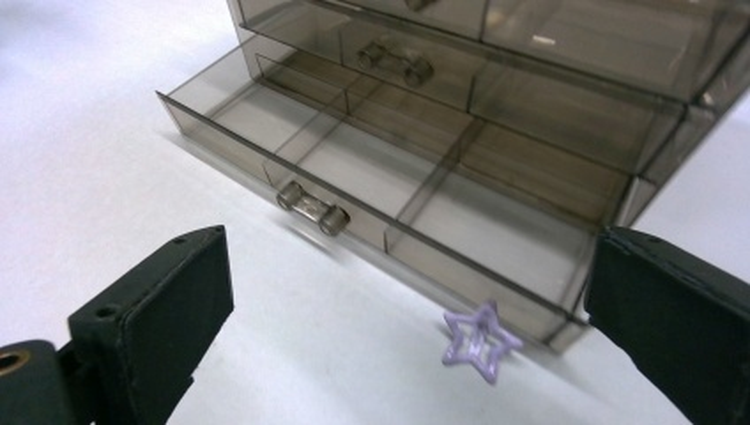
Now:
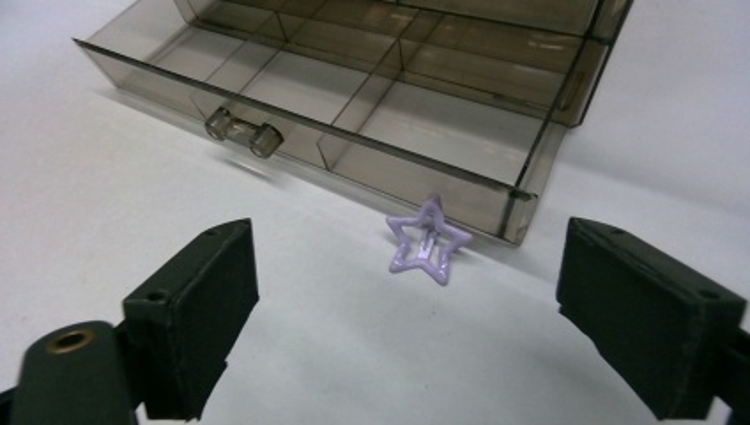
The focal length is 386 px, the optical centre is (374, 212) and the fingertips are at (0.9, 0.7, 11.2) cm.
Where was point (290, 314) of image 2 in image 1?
[349, 395]
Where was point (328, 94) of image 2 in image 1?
[385, 175]
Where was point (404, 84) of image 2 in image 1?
[457, 175]
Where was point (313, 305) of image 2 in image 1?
[371, 388]
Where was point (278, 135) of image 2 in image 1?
[347, 217]
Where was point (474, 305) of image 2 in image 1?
[520, 409]
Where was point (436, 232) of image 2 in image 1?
[487, 330]
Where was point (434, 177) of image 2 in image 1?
[487, 282]
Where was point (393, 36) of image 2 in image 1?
[454, 134]
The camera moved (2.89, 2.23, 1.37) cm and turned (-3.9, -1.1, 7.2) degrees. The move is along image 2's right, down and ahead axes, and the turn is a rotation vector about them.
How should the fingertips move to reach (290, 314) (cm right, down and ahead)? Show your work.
Match in image 1: (349, 395)
Lens distortion: small
Without the rotation = (349, 395) rotated by (3.9, 1.1, -7.2) degrees = (378, 365)
Shift in x = 378 - 290 = 88 px
Pixels from centre = 378 - 374 = 4 px
Depth = (focal length · move right - pixels from centre · move ahead) / shift = (386 · 2.89 - 4 · 1.37) / 88 = (1115.54 - 5.48) / 88 = 1110.06 / 88 = 12.6 cm
Right of the camera = (x - centre x) · depth / focal length = (290 - 374) · 12.6 / 386 = -2.7 cm
Down from the camera = (y - centre y) · depth / focal length = (314 - 212) · 12.6 / 386 = 3.3 cm
From the fingertips = (right, down, depth) - fingertips = (-2.7, 3.3, 12.6) - (0.9, 0.7, 11.2) = (-3.6, 2.6, 1.4) cm
Between the fingers? no
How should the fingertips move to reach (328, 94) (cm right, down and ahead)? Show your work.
Match in image 1: (385, 175)
Lens distortion: small
Without the rotation = (385, 175) rotated by (3.9, 1.1, -7.2) degrees = (386, 147)
Shift in x = 386 - 328 = 58 px
Pixels from centre = 386 - 374 = 12 px
Depth = (focal length · move right - pixels from centre · move ahead) / shift = (386 · 2.89 - 12 · 1.37) / 58 = (1115.54 - 16.44) / 58 = 1099.1 / 58 = 18.9 cm
Right of the camera = (x - centre x) · depth / focal length = (328 - 374) · 18.9 / 386 = -2.3 cm
Down from the camera = (y - centre y) · depth / focal length = (94 - 212) · 18.9 / 386 = -5.8 cm
From the fingertips = (right, down, depth) - fingertips = (-2.3, -5.8, 18.9) - (0.9, 0.7, 11.2) = (-3.2, -6.5, 7.7) cm
Between the fingers? no
